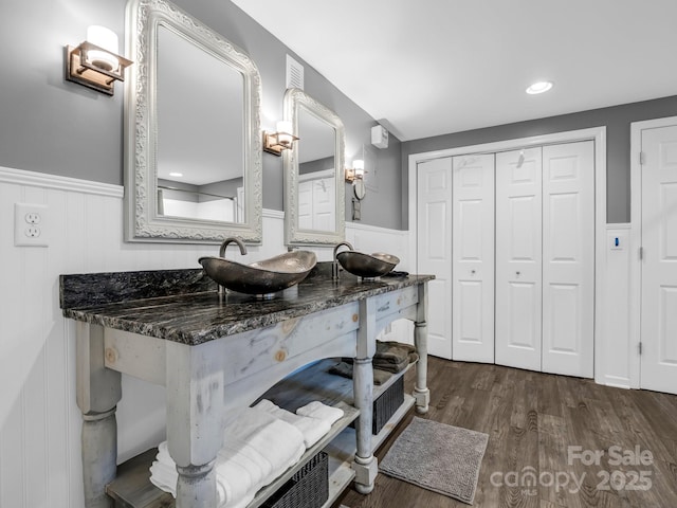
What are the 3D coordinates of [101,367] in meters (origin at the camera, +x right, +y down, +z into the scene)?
(-0.73, 0.35, 1.02)

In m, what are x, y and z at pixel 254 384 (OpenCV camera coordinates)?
(-0.24, 0.37, 0.92)

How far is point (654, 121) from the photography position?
2572mm

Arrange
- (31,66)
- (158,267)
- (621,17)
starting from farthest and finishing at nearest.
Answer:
(621,17), (158,267), (31,66)

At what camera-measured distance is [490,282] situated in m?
3.20

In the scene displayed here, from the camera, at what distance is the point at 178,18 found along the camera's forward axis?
1292 millimetres

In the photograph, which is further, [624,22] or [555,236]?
[555,236]

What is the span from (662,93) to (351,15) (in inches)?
99.2

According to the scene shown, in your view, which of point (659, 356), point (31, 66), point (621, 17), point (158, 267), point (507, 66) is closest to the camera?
point (31, 66)

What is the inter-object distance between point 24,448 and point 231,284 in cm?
72

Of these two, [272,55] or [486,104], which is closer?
[272,55]

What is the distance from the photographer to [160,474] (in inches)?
38.5

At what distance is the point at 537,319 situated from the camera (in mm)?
3012

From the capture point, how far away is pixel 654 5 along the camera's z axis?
162cm

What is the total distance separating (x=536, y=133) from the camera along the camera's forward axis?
9.68ft

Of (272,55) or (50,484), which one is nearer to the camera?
(50,484)

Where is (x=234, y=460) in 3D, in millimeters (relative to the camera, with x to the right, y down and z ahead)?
(-312, 619, 990)

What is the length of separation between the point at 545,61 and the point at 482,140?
1.08 m

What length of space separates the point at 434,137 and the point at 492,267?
1433mm

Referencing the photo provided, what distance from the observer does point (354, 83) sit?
7.64 feet

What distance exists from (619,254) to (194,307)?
3.18 metres

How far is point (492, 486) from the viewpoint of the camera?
153 cm

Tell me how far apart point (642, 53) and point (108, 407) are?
10.6ft
